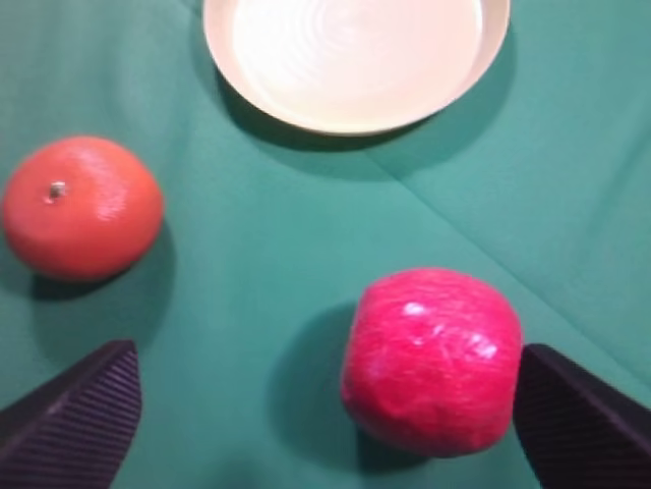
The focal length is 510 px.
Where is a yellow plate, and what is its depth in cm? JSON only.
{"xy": [356, 60], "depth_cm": 31.1}
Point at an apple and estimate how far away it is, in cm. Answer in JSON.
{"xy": [431, 359], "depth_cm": 18.8}
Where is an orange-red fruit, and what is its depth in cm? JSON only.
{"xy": [82, 207], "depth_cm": 24.0}
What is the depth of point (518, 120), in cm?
29.7
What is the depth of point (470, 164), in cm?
29.0
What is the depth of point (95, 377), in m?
0.099
